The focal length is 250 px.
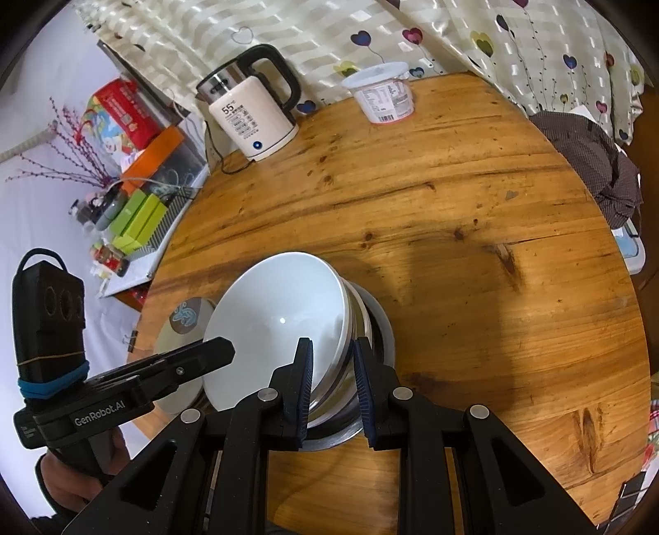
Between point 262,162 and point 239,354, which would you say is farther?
point 262,162

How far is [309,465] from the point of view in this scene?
16.1 centimetres

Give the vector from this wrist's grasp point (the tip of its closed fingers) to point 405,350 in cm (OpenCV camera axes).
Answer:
(5.7, 1.6, 5.0)

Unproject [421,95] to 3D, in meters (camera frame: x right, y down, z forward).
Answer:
(0.181, -0.361, 0.373)

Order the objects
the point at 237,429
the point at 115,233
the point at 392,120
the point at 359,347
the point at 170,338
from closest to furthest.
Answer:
the point at 237,429 < the point at 359,347 < the point at 170,338 < the point at 392,120 < the point at 115,233

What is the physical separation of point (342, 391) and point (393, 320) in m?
0.085

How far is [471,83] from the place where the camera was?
334mm

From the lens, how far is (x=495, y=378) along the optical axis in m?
0.136

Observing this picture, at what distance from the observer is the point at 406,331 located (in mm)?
186

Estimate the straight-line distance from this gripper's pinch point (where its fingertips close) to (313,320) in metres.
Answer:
0.040

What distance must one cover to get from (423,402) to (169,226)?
0.751 meters

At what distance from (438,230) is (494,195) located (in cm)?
7.6

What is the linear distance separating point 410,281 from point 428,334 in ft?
0.162

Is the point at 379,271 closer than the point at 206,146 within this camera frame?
Yes

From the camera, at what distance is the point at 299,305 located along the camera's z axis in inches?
6.91

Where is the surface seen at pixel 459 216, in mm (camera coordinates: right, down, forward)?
(123, -60, 212)

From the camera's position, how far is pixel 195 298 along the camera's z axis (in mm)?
289

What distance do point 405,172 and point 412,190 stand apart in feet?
0.119

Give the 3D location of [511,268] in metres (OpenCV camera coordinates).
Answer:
(0.146, -0.009, 0.165)

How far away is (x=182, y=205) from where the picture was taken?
64.6 centimetres

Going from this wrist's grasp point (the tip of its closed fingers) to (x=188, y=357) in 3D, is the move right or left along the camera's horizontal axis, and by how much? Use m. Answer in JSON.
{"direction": "left", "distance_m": 0.085}

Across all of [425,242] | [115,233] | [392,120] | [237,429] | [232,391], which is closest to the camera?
[237,429]

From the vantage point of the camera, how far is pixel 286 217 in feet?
1.100

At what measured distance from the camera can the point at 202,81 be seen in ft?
1.138

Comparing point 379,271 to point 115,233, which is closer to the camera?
point 379,271

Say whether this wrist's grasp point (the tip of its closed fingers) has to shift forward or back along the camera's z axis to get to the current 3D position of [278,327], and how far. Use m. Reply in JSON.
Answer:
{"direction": "forward", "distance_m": 0.053}

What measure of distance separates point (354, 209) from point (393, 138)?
15.1 centimetres
